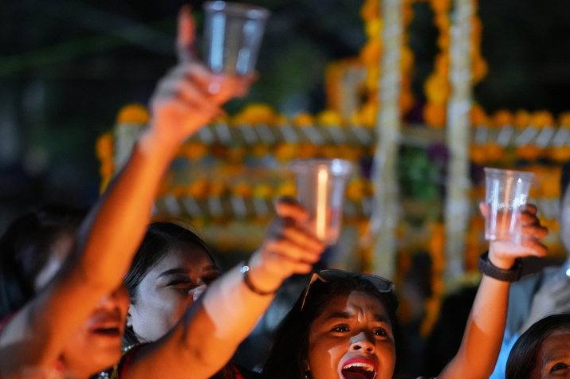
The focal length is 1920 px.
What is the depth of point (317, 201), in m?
2.561
